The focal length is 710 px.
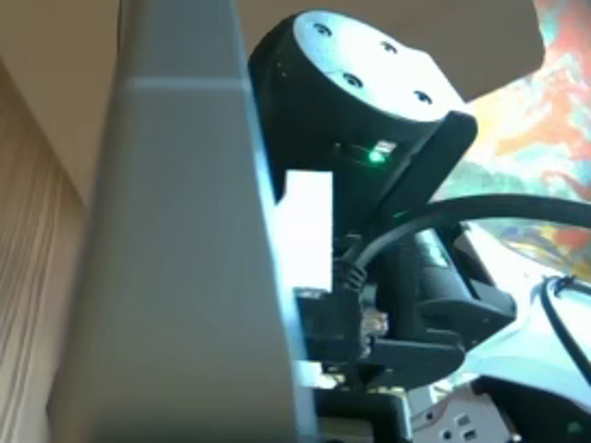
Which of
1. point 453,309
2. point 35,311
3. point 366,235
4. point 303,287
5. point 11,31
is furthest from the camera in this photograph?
point 11,31

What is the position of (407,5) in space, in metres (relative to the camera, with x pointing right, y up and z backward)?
(0.136, 0.271, -0.911)

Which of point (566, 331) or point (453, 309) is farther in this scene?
point (566, 331)

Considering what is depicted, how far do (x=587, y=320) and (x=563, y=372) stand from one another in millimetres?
30

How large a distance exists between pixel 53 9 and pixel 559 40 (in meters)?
2.150

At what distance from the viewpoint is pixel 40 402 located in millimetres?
607

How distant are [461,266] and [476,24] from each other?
705mm

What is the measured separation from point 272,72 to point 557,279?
0.230m

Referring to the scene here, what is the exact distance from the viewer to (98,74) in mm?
876

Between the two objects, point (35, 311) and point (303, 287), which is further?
point (35, 311)

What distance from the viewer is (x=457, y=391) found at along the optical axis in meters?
0.507

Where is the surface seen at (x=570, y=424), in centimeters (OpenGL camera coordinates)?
(16.6, -12.5, -47.3)

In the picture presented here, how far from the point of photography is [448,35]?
37.27 inches

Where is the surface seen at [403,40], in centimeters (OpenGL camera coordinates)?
(13.3, 23.3, -93.6)

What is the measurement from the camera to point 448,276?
0.972 feet

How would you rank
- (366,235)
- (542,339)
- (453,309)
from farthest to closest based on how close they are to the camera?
(542,339) → (453,309) → (366,235)

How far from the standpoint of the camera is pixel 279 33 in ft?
0.737

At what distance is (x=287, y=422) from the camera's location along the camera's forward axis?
0.161 feet

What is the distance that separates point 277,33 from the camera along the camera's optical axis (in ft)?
0.742

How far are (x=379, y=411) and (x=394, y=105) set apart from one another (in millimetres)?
88

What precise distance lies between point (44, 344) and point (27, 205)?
6.65 inches

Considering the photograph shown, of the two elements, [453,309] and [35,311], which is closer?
[453,309]

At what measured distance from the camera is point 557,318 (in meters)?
0.363
